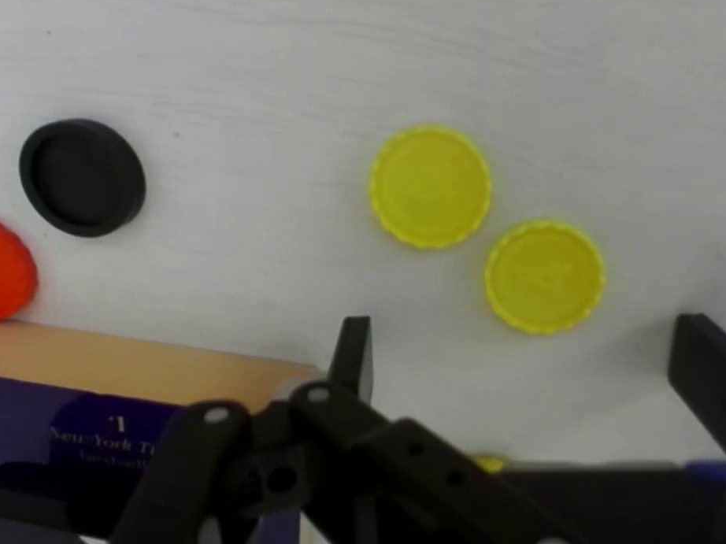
Split the photo with one vertical cut so the yellow disc at pixel (545, 276) and the black disc at pixel (82, 177) land in different parts: is the black disc at pixel (82, 177) in the left or right part?

left

Which half of the picture would contain the black disc at pixel (82, 177), left or right, after a flip that keeps the top and bottom edges where they are?

right

